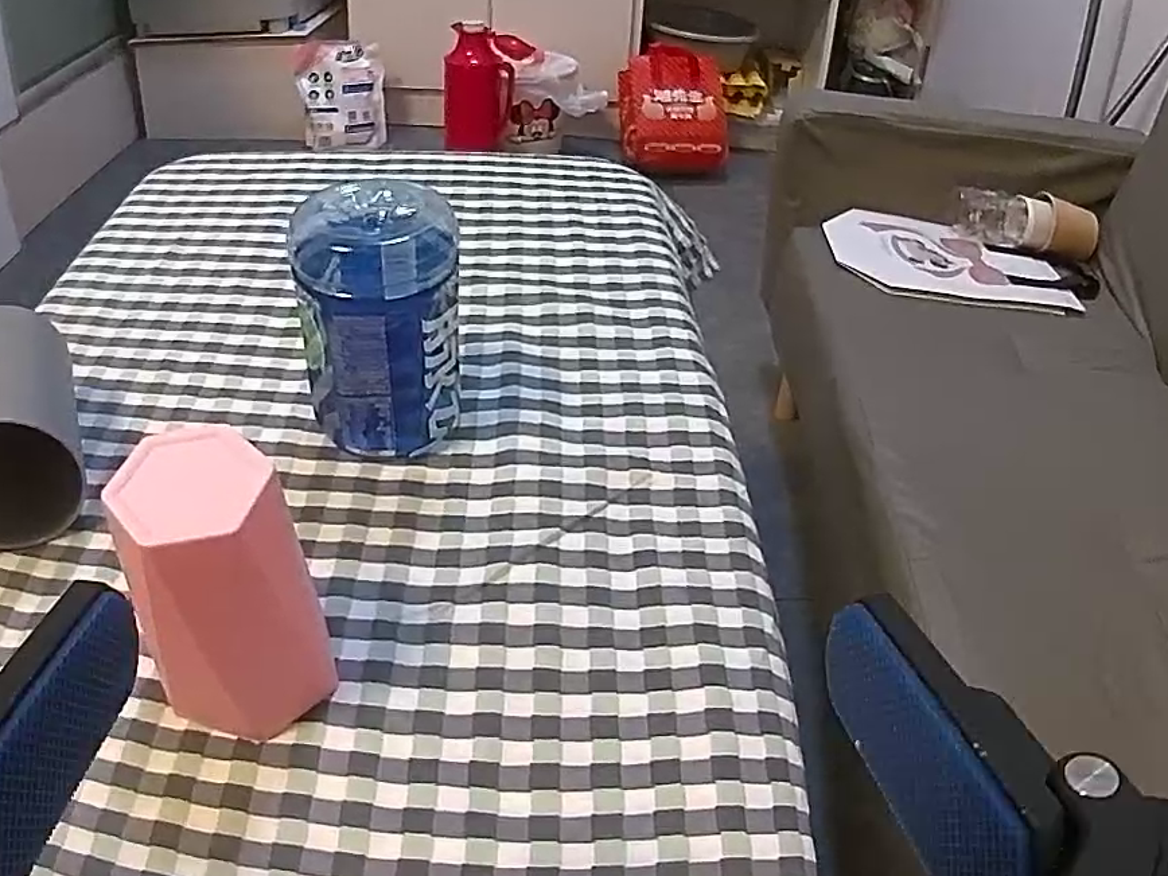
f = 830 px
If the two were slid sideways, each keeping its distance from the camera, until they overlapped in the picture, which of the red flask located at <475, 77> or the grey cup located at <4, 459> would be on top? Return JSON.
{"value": "the grey cup"}

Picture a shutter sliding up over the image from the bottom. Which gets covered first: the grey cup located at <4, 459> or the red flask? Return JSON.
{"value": "the grey cup"}

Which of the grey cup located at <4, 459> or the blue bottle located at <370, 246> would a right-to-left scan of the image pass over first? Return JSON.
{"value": "the blue bottle"}

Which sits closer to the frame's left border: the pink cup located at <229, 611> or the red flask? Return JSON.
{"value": "the pink cup"}

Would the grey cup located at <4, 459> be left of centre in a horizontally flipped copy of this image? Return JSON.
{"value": "no"}

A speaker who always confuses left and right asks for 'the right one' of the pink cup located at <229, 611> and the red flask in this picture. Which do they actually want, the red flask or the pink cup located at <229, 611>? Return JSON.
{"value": "the pink cup"}

